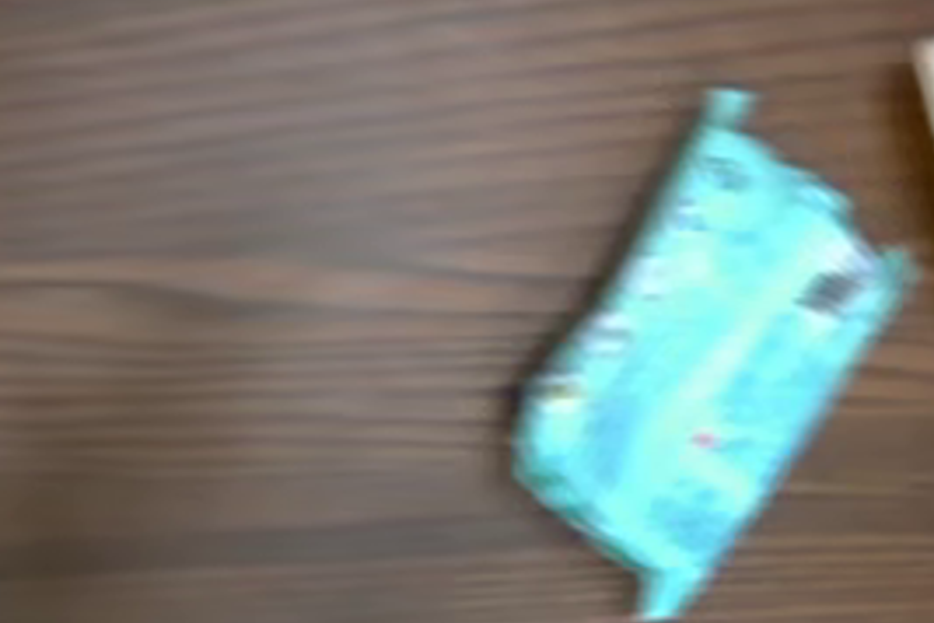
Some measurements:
- length estimate for the teal wipes packet @ (683, 393): 117 mm.
